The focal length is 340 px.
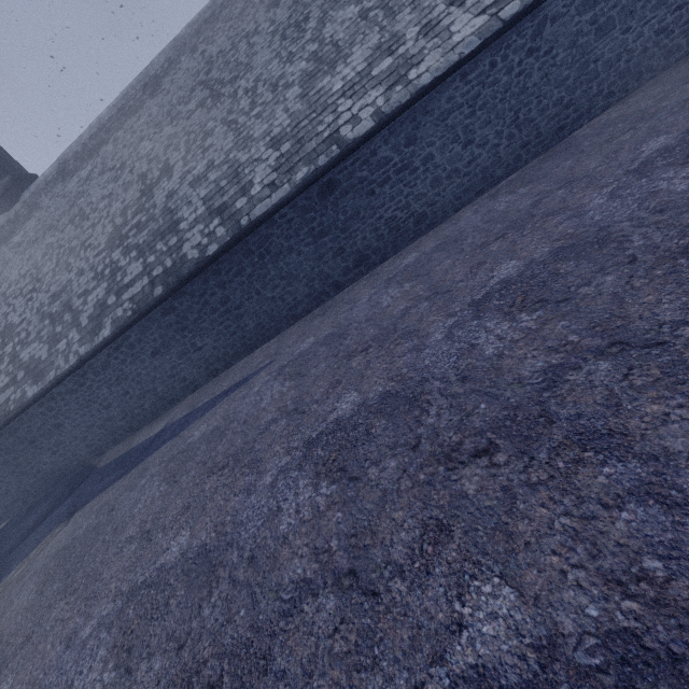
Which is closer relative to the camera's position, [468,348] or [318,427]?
[468,348]

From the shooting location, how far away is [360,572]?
3146 mm

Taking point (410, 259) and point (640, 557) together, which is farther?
point (410, 259)

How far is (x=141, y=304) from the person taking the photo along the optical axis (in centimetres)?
973

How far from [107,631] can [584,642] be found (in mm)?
5756

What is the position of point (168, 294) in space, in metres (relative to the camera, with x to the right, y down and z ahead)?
(-4.87, -1.38, 9.52)

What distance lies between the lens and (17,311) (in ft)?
40.8

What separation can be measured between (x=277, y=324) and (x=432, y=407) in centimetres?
696

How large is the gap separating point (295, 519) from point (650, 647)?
3236 millimetres

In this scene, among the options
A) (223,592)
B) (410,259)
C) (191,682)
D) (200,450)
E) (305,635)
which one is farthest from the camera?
(410,259)

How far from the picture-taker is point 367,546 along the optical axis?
130 inches

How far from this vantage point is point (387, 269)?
8.99 metres

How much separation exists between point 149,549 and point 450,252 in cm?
781

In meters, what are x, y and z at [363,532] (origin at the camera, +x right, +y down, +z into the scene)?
(0.19, 1.88, 3.44)

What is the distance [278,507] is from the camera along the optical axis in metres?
4.49

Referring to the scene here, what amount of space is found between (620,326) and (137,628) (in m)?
6.65

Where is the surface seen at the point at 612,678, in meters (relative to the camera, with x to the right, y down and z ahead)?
(1.43, 1.79, 1.84)

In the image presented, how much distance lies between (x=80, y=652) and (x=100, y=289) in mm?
9311

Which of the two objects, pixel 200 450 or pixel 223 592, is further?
pixel 200 450

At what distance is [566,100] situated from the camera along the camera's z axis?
26.4 ft

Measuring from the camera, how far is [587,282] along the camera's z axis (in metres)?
4.21

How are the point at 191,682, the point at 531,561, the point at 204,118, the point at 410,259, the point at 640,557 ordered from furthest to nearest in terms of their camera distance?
the point at 204,118, the point at 410,259, the point at 191,682, the point at 531,561, the point at 640,557

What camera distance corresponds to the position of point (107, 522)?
7.47 metres
